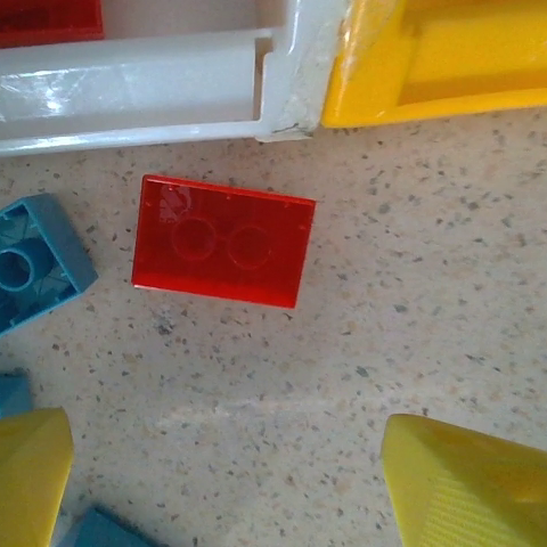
> What forward distance along the gripper's pointing direction separates the fingertips from the red lego in centimeters?
The red lego: 5 cm.
> In this image, how far are the gripper's fingertips from the white bin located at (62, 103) in centimeters?
Approximately 8 cm.
> Would you say the end effector should go up or down, in its camera view, to point directly at the red lego?
Direction: up.
